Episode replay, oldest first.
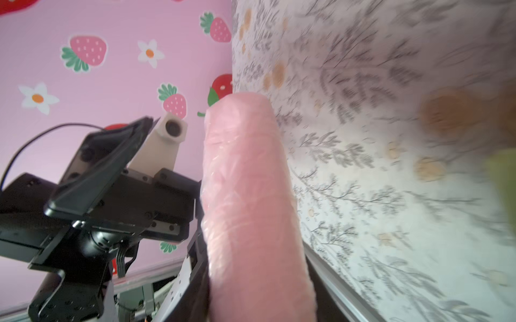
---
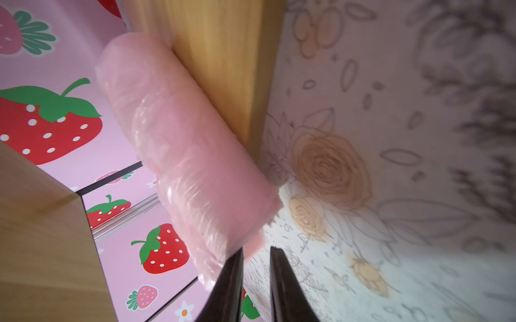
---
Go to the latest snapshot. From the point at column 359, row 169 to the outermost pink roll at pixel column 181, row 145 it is 3in.
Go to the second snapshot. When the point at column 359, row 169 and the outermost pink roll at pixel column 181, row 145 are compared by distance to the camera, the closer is the point at column 359, row 169.
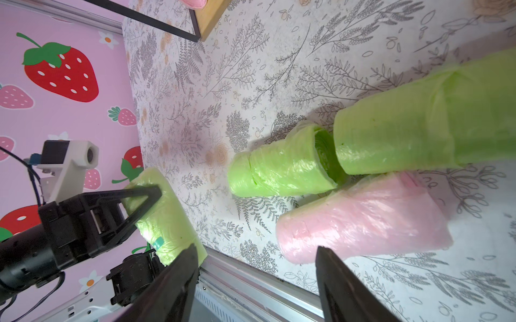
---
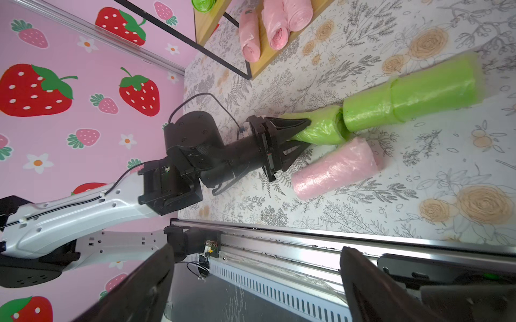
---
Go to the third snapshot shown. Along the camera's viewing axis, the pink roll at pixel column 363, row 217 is 5in out.
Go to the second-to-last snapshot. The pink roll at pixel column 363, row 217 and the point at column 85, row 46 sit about 38in from each other.
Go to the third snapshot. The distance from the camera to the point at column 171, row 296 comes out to 3in.
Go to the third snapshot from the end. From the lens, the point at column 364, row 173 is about 3in away.
